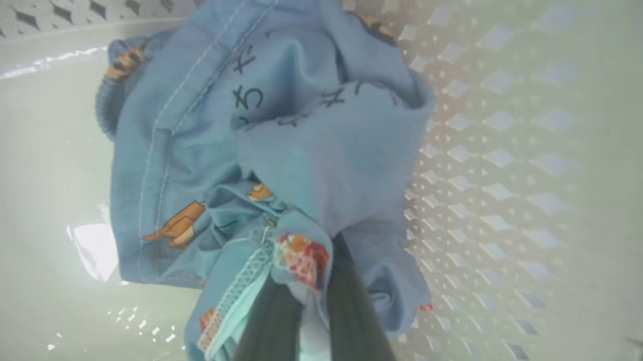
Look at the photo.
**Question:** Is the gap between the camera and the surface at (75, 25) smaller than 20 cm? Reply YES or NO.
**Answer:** YES.

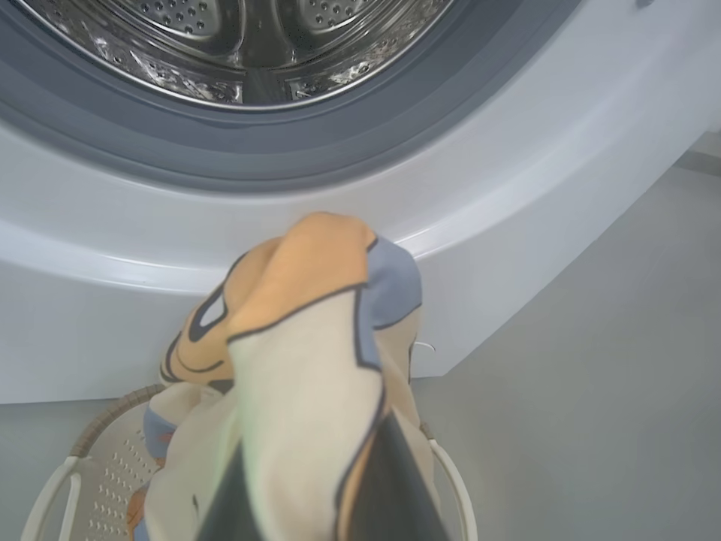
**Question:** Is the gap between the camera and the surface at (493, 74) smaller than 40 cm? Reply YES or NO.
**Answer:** YES.

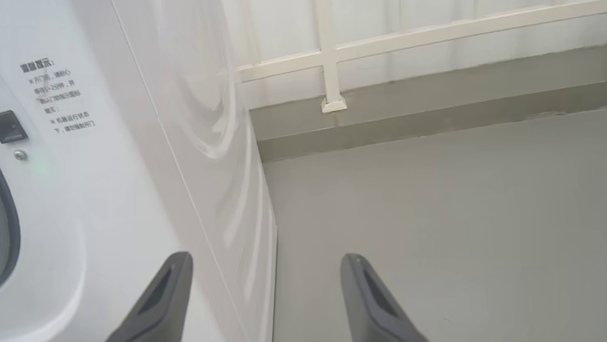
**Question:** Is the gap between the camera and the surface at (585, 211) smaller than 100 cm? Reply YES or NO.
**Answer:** YES.

